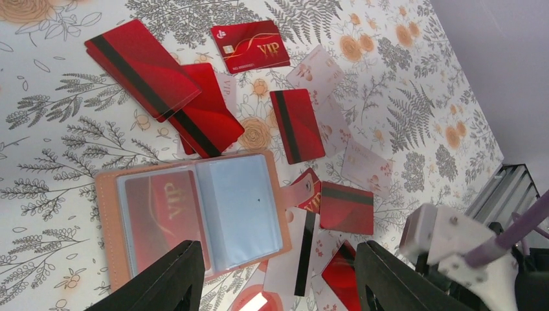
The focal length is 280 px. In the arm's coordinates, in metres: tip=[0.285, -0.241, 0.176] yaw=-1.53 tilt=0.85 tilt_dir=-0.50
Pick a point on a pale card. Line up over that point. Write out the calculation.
Pale card: pixel (317, 74)
Spot straight below the gripper: (181, 241)
Error right in the image: about 0.153 m
Error up in the image: about 0.201 m
Image right, in the arm's axes = (cos(yaw), sin(yaw)) = (cos(-1.53), sin(-1.53)) = (0.041, -0.999)
Image up, in the arm's axes = (-sin(yaw), cos(yaw)) = (0.999, 0.041)
Move = error right * image right + error up * image up = 0.153 * (0.041, -0.999) + 0.201 * (0.999, 0.041) = (0.207, -0.145) m
Target = tip + move = (0.285, -0.241) + (0.207, -0.145) = (0.492, -0.386) m
Distance to move = sqrt(0.207^2 + (-0.145)^2) = 0.253 m
Lined up to begin with (within 0.02 m)? 0.253 >= 0.02, so no
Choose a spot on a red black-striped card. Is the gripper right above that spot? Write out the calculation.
Red black-striped card: pixel (292, 106)
Spot straight below the gripper: (181, 241)
Error right in the image: about 0.114 m
Error up in the image: about 0.147 m
Image right, in the arm's axes = (cos(yaw), sin(yaw)) = (cos(-1.53), sin(-1.53)) = (0.041, -0.999)
Image up, in the arm's axes = (-sin(yaw), cos(yaw)) = (0.999, 0.041)
Move = error right * image right + error up * image up = 0.114 * (0.041, -0.999) + 0.147 * (0.999, 0.041) = (0.152, -0.108) m
Target = tip + move = (0.285, -0.241) + (0.152, -0.108) = (0.437, -0.349) m
Distance to move = sqrt(0.152^2 + (-0.108)^2) = 0.186 m
Lined up (within 0.02 m)? 0.186 >= 0.02, so no
